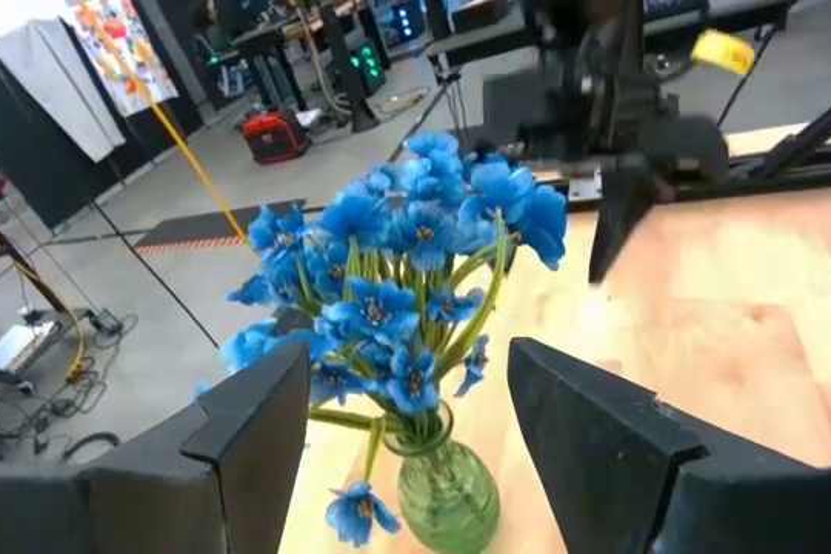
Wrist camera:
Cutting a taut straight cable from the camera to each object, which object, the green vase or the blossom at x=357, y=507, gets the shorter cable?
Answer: the blossom
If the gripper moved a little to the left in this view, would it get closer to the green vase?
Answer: no
